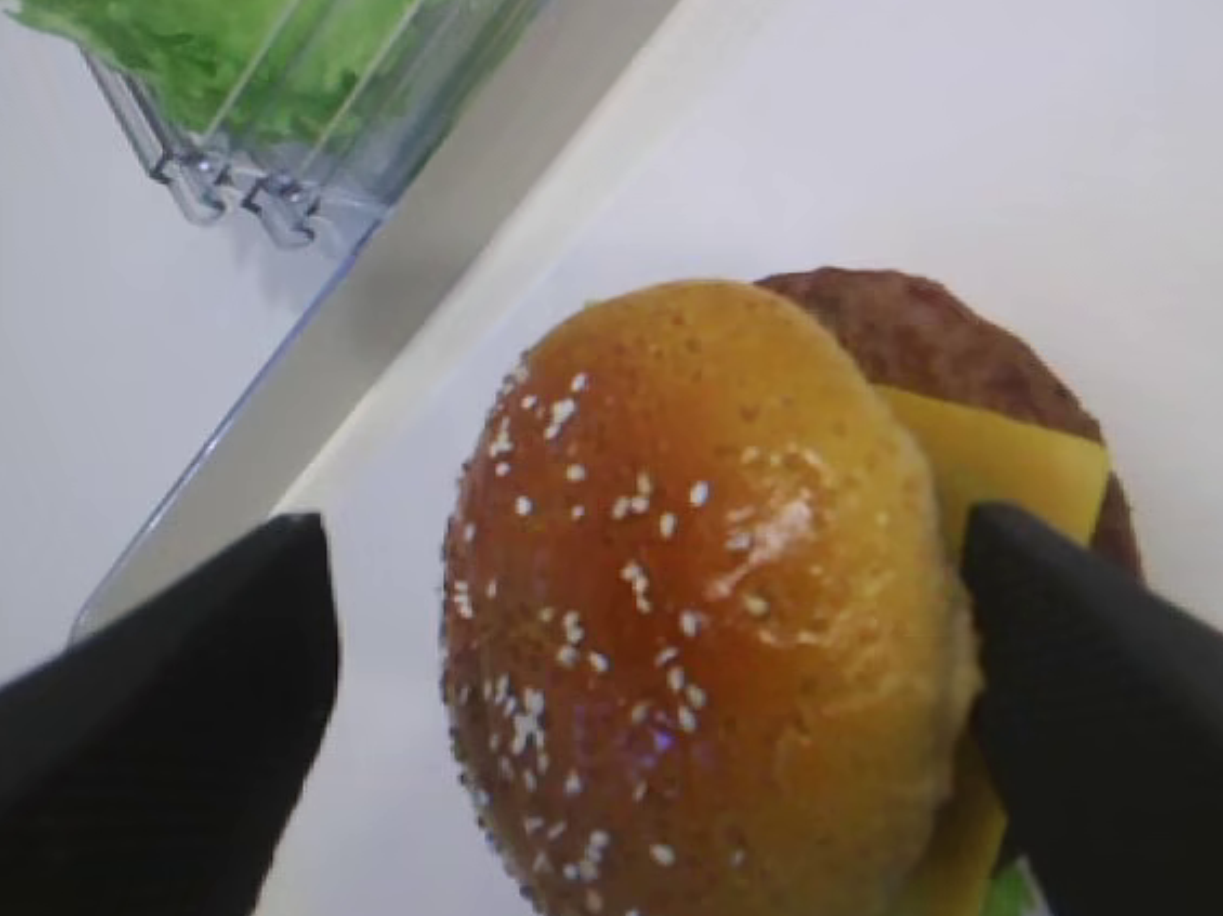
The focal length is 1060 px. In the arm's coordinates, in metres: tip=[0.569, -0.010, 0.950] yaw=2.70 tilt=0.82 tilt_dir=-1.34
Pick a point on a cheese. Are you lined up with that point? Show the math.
Cheese: pixel (985, 455)
Where the gripper would land if lowered straight down: (644, 624)
Gap right in the image ≈ 0.030 m
Gap up in the image ≈ 0.022 m
Image right, in the arm's axes = (cos(yaw), sin(yaw)) = (cos(2.70), sin(2.70)) = (-0.904, 0.427)
Image up, in the arm's axes = (-sin(yaw), cos(yaw)) = (-0.427, -0.904)
Move = gap right × image right + gap up × image up = 0.030 × (-0.904, 0.427) + 0.022 × (-0.427, -0.904) = (-0.037, -0.007) m
Goal = tip + move = (0.569, -0.010) + (-0.037, -0.007) = (0.532, -0.017) m
Length of the move = √((-0.037)² + (-0.007)²) = 0.038 m
Lined up (within 0.02 m)? 0.038 ≥ 0.02, so no
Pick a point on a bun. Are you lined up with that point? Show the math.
Bun: pixel (711, 672)
Where the gripper would land if lowered straight down: (644, 624)
Gap right in the image ≈ 0.016 m
Gap up in the image ≈ -0.004 m
Image right, in the arm's axes = (cos(yaw), sin(yaw)) = (cos(2.70), sin(2.70)) = (-0.904, 0.427)
Image up, in the arm's axes = (-sin(yaw), cos(yaw)) = (-0.427, -0.904)
Move = gap right × image right + gap up × image up = 0.016 × (-0.904, 0.427) + (-0.004) × (-0.427, -0.904) = (-0.013, 0.010) m
Goal = tip + move = (0.569, -0.010) + (-0.013, 0.010) = (0.556, 0.000) m
Length of the move = √((-0.013)² + 0.010²) = 0.016 m
Lined up (within 0.02 m)? 0.016 < 0.02, so yes
